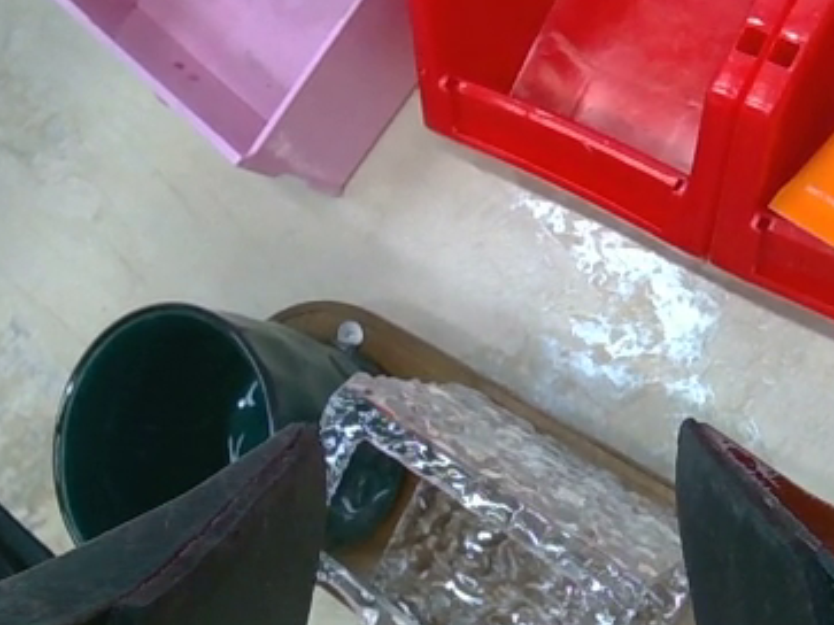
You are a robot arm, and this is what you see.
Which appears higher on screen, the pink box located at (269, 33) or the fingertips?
The pink box located at (269, 33)

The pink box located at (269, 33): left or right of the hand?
left

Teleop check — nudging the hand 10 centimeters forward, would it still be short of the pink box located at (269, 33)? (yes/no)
Yes

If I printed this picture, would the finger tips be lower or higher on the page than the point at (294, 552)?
Higher

